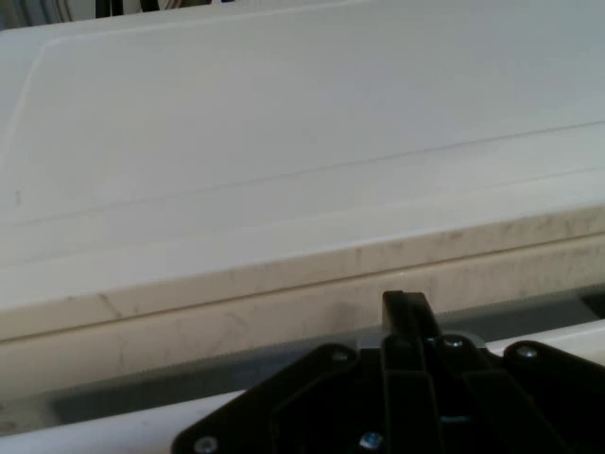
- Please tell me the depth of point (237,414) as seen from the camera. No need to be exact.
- About 11 centimeters
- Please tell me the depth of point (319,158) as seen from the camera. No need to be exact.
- About 26 centimeters
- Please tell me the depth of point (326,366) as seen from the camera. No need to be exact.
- About 13 centimeters
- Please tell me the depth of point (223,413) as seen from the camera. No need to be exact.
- About 11 centimeters
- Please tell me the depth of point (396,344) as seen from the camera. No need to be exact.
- About 13 centimeters
